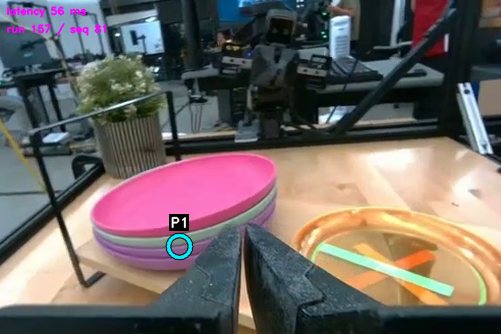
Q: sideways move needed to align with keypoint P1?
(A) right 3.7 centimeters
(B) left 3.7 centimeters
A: B
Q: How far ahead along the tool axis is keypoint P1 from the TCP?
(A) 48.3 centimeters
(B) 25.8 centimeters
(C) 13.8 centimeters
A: C
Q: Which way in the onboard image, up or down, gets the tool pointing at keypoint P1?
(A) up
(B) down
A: B
